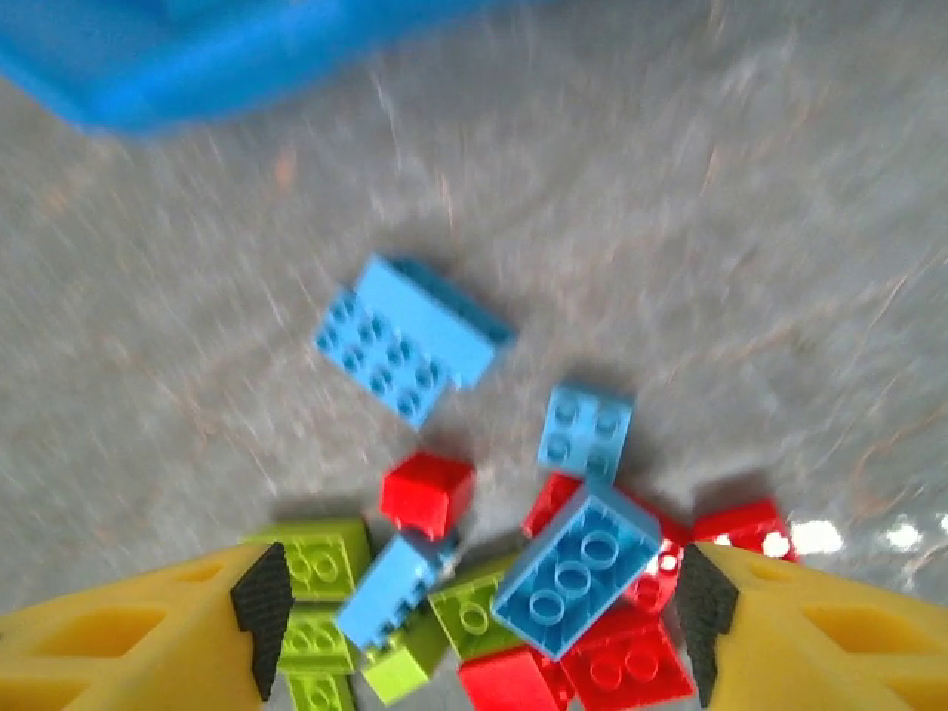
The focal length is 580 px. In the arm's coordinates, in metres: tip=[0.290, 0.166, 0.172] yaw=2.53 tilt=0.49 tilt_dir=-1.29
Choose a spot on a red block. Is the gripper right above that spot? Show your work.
Red block: at (430, 489)
Going straight down, the gripper lands at: (627, 380)
Gap right in the picture ≈ -0.075 m
Gap up in the picture ≈ -0.045 m
Picture right, in the arm's axes = (cos(yaw), sin(yaw)) = (cos(2.53), sin(2.53)) = (-0.819, 0.574)
Picture up, in the arm's axes = (-sin(yaw), cos(yaw)) = (-0.574, -0.819)
Move = gap right × picture right + gap up × picture up = -0.075 × (-0.819, 0.574) + (-0.045) × (-0.574, -0.819) = (0.087, -0.006) m
Target = tip + move = (0.290, 0.166) + (0.087, -0.006) = (0.377, 0.160) m
Distance to move = √(0.087² + (-0.006)²) = 0.087 m
Lined up (within 0.02 m)? 0.087 ≥ 0.02, so no
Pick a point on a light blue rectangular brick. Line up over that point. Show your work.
Light blue rectangular brick: at (449, 326)
Going straight down, the gripper lands at: (627, 380)
Gap right in the picture ≈ -0.064 m
Gap up in the picture ≈ 0.023 m
Picture right, in the arm's axes = (cos(yaw), sin(yaw)) = (cos(2.53), sin(2.53)) = (-0.819, 0.574)
Picture up, in the arm's axes = (-sin(yaw), cos(yaw)) = (-0.574, -0.819)
Move = gap right × picture right + gap up × picture up = -0.064 × (-0.819, 0.574) + 0.023 × (-0.574, -0.819) = (0.039, -0.056) m
Target = tip + move = (0.290, 0.166) + (0.039, -0.056) = (0.329, 0.110) m
Distance to move = √(0.039² + (-0.056)²) = 0.068 m
Lined up already (within 0.02 m)? 0.068 ≥ 0.02, so no
